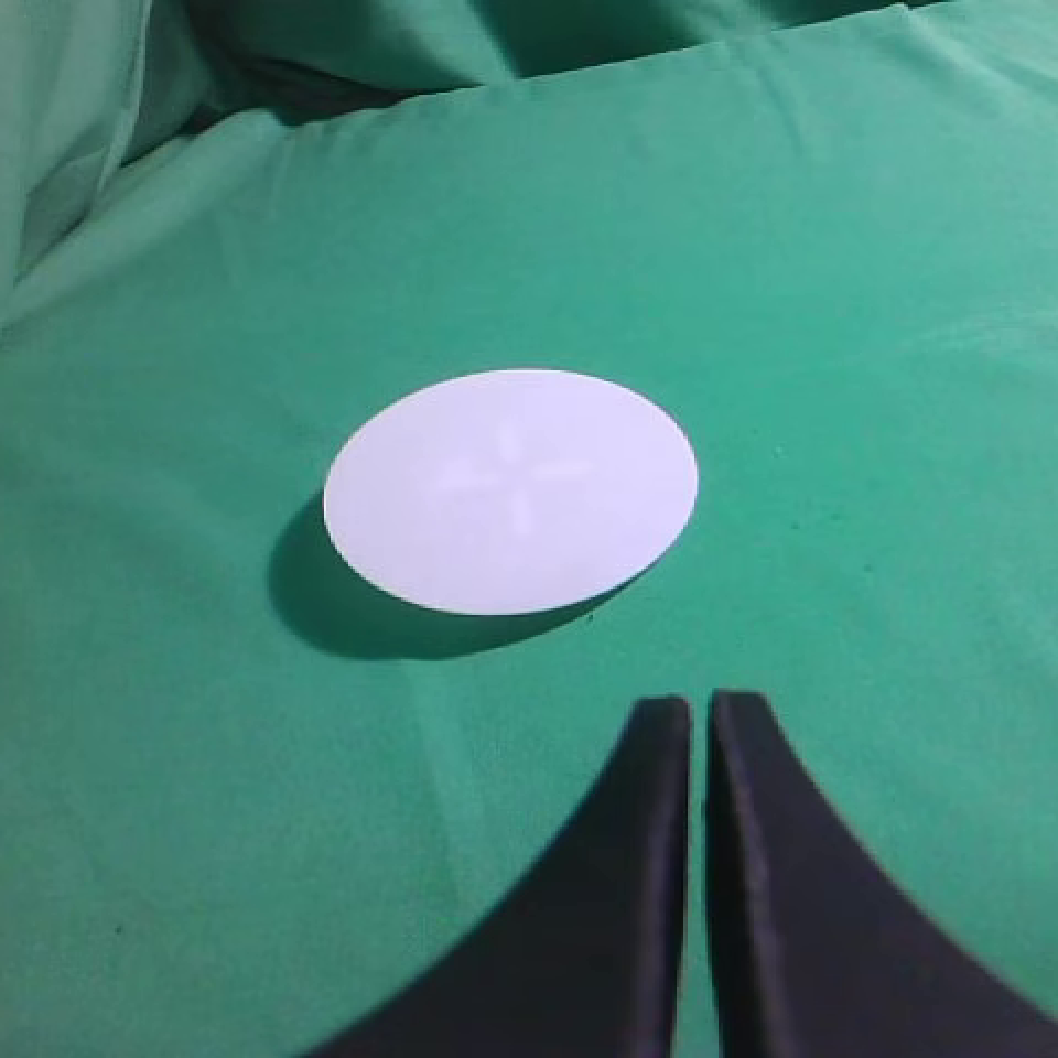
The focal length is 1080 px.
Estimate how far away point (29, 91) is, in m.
0.502
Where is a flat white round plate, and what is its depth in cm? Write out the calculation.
Location: (512, 492)
Opposite edges: (325, 491), (697, 491)
Size in the image = 697 − 325 = 372 px
Real size ≈ 11.8 cm
Depth = focal length × real size ÷ size in the image = 1080 × 11.8 ÷ 372 = 34.3 cm
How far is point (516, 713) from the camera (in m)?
0.284
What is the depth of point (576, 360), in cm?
41.3
